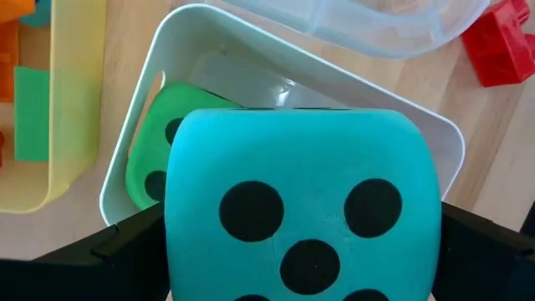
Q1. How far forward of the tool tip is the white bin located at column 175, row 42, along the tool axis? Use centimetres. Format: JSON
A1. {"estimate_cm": 7.2}

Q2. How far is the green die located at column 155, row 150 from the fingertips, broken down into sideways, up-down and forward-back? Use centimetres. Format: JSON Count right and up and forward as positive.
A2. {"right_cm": -7.3, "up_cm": 0.6, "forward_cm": 4.2}

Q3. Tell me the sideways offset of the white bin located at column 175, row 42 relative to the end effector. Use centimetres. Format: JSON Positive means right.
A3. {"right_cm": -6.5}

